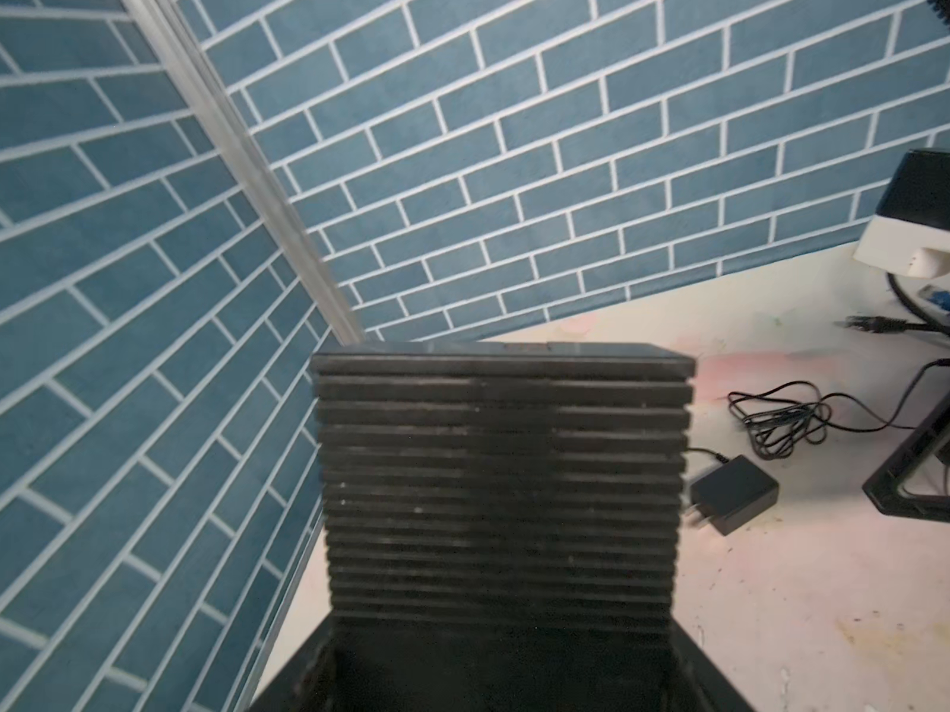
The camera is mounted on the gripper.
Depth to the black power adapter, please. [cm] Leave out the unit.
29.8
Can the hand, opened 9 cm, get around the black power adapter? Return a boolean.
True
